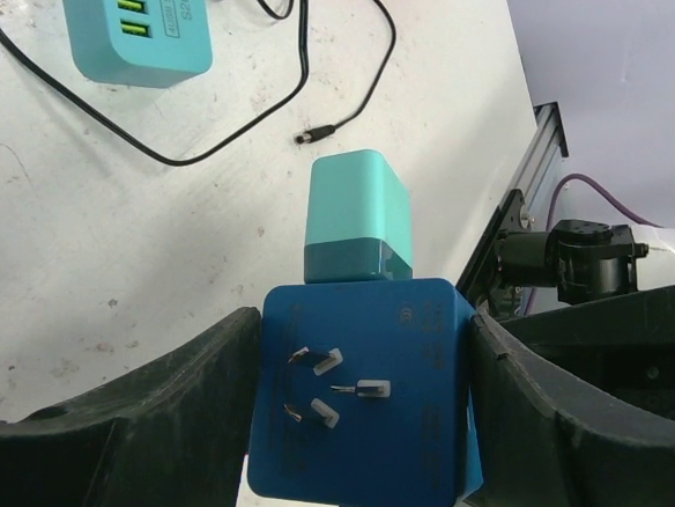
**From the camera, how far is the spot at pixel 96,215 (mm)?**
231 mm

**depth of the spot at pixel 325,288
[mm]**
144 mm

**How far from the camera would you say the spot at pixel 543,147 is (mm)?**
700 mm

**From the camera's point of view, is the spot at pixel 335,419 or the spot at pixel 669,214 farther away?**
The spot at pixel 669,214

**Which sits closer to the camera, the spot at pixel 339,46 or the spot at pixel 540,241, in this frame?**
The spot at pixel 339,46

